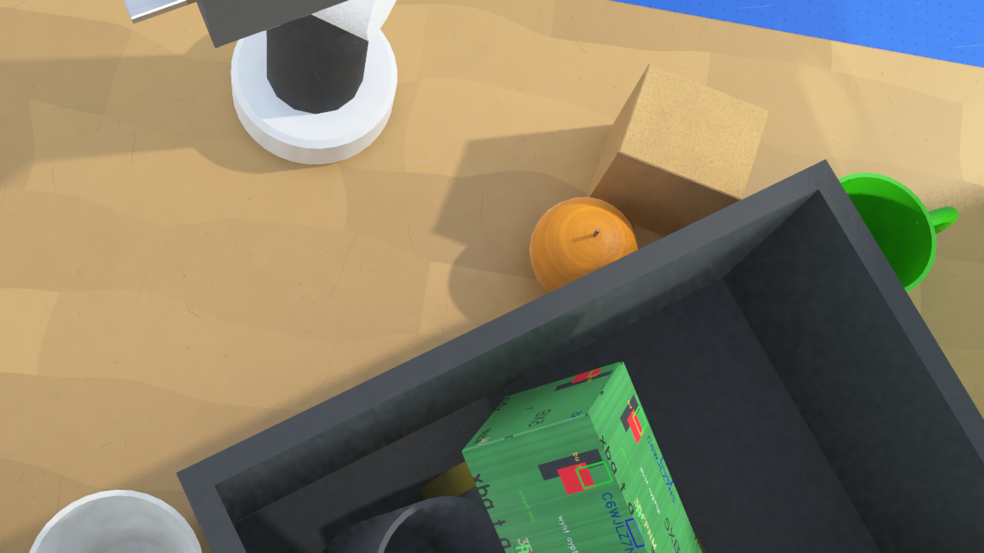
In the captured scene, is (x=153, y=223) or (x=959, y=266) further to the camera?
(x=959, y=266)

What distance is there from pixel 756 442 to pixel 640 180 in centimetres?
18.4

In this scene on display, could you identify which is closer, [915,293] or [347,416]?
[347,416]

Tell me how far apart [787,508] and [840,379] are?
0.101m

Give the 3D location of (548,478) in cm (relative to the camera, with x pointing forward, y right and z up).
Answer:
(65.4, 2.7, -9.7)

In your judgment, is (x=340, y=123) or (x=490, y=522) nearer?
(x=490, y=522)

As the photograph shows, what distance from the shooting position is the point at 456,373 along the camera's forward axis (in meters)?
0.695

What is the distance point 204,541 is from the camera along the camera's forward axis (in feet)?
2.610

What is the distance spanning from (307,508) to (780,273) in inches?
12.46

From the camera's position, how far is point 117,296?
0.830m

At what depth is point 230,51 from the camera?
88.8 centimetres

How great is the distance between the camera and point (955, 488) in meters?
0.738

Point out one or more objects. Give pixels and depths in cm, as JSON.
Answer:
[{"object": "box", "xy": [677, 152], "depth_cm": 81.1}]

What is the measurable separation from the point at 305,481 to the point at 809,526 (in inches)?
12.47

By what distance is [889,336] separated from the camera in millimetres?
732

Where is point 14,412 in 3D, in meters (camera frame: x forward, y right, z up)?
(0.800, -0.282, -0.080)

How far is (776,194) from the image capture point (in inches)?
28.69

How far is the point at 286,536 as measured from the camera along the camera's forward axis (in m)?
0.801
